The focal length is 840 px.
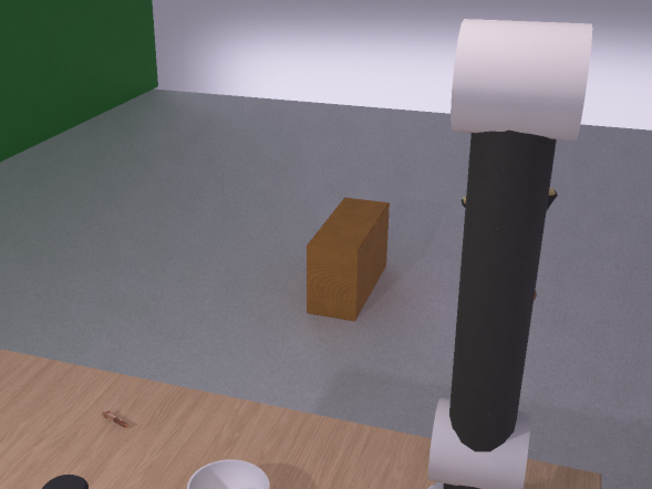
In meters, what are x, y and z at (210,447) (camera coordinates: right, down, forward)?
(-0.166, 0.292, 1.193)

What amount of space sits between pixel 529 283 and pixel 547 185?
0.355ft

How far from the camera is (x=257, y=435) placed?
122.1cm

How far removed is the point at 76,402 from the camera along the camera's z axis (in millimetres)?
1284

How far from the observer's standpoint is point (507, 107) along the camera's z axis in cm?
71.3

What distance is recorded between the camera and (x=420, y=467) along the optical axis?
116.6cm

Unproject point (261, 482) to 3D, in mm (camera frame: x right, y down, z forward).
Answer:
(-84, 313, 1090)

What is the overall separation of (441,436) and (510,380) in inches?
4.75

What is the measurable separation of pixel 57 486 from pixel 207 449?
0.304 m

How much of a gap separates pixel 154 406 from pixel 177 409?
0.038 metres

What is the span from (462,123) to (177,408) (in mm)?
733

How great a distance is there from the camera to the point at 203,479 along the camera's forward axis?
1096mm

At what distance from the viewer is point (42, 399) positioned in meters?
1.287

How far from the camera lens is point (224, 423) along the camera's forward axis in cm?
124.6

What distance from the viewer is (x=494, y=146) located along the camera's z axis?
2.460 feet

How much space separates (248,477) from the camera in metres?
1.107

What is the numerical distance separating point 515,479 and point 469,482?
0.053 m

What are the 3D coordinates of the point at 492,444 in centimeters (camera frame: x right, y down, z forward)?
(18.5, 22.3, 94.7)
